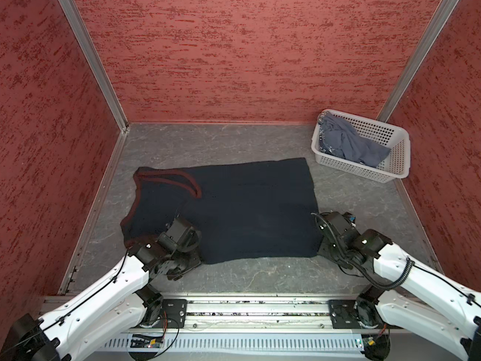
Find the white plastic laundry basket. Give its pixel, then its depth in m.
(347, 144), 1.045 m
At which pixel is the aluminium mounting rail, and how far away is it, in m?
(220, 312), 0.766 m
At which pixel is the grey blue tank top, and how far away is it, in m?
(336, 137), 1.038 m
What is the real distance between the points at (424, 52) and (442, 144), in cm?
35.0
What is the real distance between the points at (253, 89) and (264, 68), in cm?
11.1
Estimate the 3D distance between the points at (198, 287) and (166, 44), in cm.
81.9
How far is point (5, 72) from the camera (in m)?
0.641
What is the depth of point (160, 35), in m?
0.942
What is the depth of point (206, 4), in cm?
85.6
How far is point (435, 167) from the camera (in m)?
0.924
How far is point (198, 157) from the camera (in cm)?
111.8
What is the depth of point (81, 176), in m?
0.958
